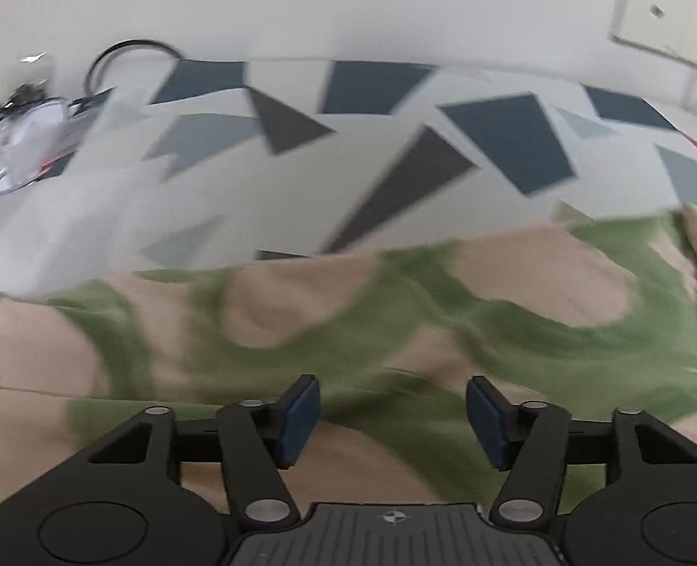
> Need depth of the point at (688, 450) from the camera. Round it. Write numbers in words.
Six centimetres
> Distance from the green-and-beige garment at (449, 316) to the point at (404, 316)? Round it. Write numbers in words.
Two centimetres
> Report the depth value at the point at (302, 320). Round it. Write numbers in words.
Twenty-two centimetres
> dist the point at (429, 429) to the point at (402, 204)? Round it. Write numbers in words.
Fourteen centimetres
> Given the point at (429, 429) and the green-and-beige garment at (449, 316), return the one farther from the camera.
The green-and-beige garment at (449, 316)
